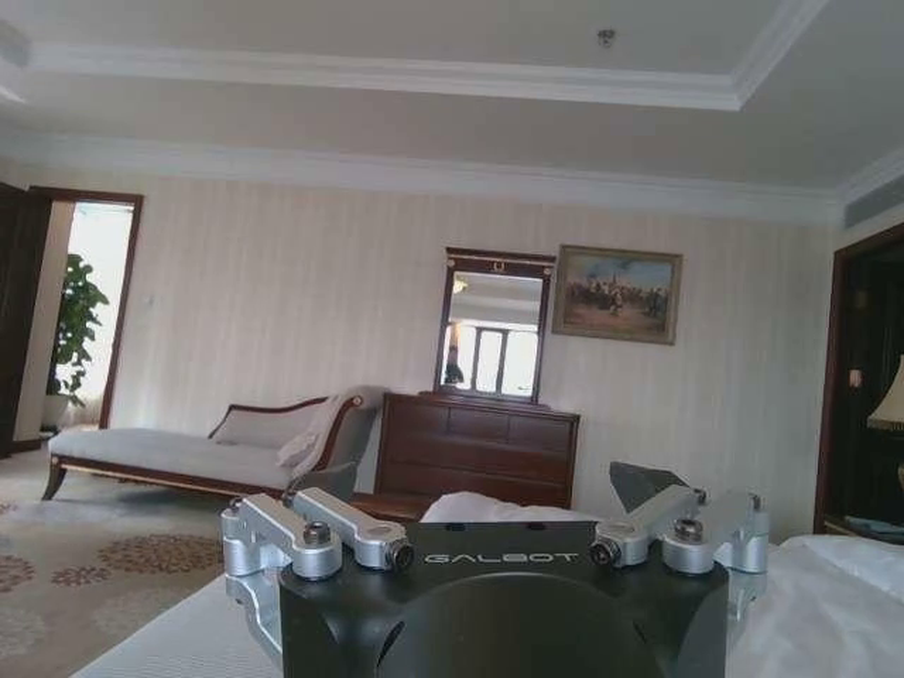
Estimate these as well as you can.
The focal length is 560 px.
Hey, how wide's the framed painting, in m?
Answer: 0.77
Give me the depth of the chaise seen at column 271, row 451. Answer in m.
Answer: 3.42
